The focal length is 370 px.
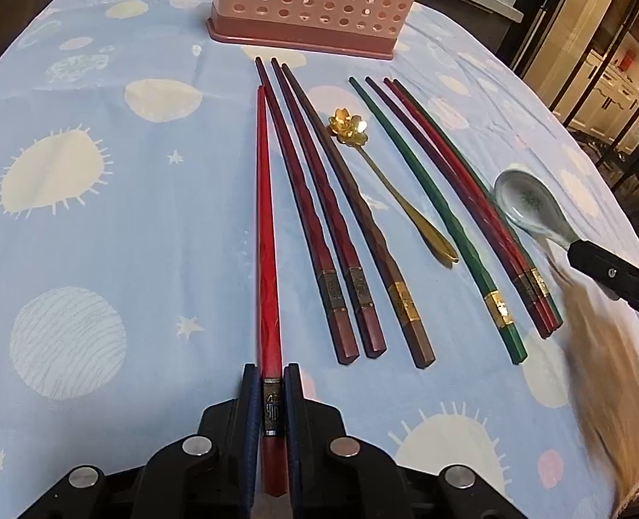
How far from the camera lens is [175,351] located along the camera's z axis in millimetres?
127

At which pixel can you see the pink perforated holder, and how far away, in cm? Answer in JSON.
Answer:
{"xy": [315, 0], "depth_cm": 26.5}

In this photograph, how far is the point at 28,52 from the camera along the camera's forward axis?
212 millimetres

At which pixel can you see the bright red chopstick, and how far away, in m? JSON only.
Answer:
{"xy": [267, 223], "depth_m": 0.169}

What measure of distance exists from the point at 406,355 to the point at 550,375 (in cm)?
9.8

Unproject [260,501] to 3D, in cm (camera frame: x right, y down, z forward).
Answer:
(-1.8, 8.2, 10.5)

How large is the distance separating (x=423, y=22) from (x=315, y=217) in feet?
1.682

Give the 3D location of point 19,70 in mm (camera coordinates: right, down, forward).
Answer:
(-232, -159, 196)

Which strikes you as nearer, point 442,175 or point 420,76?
point 442,175

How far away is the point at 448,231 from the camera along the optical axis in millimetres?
207

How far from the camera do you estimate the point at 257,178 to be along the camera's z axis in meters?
0.185

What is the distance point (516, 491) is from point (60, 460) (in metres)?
0.189

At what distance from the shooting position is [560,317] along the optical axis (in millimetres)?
194

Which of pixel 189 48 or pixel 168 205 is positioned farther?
pixel 189 48

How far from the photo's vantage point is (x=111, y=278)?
0.134 m

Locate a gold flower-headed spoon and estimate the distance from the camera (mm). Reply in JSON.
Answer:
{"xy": [391, 187], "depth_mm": 214}

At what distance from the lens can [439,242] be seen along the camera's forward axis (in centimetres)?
19.3

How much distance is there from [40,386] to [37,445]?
0.023m

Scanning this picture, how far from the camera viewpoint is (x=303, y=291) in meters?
0.157

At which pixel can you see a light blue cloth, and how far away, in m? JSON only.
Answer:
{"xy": [102, 247], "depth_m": 0.140}

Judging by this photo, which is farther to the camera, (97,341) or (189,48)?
(189,48)
